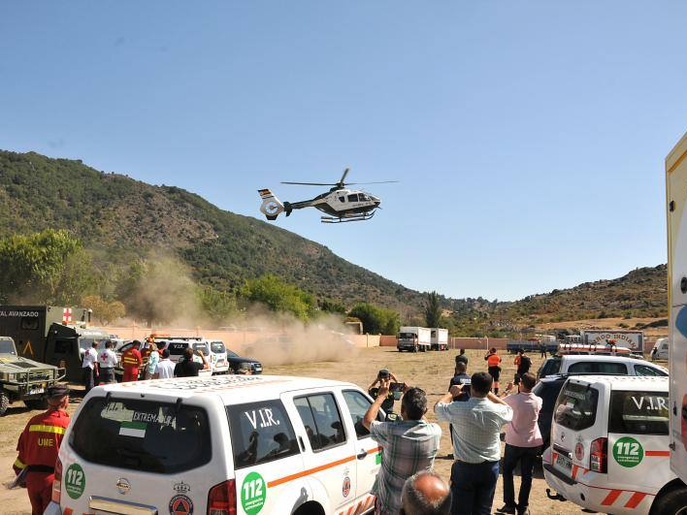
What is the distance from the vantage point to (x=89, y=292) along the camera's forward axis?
5489cm

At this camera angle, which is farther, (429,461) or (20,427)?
(20,427)

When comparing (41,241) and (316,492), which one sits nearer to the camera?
(316,492)

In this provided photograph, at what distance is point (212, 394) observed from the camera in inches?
173

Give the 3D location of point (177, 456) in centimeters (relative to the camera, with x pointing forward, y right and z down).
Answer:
(420, -113, 135)

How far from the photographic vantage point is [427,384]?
26249 mm

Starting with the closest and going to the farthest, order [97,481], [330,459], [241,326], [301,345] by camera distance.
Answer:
[97,481] → [330,459] → [301,345] → [241,326]

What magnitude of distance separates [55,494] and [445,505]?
3.23m

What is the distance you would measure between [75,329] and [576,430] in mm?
16477

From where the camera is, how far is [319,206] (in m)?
31.2

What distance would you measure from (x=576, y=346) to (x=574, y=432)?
26.6 m

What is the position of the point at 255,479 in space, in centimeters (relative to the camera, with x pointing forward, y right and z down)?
(429, -60, 153)

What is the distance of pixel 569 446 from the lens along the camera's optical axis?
6.99 meters

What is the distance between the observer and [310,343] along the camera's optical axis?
155 feet

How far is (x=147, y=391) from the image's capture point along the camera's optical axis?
4.54m

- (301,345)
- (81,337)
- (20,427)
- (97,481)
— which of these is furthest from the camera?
(301,345)

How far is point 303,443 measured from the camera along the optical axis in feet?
16.3

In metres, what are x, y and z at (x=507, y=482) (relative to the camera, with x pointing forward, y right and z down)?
(7.61, 1.98, 2.72)

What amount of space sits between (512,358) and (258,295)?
109 feet

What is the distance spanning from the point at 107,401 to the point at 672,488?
207 inches

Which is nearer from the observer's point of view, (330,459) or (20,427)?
(330,459)

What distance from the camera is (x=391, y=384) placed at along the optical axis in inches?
245

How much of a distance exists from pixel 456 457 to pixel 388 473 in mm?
1013
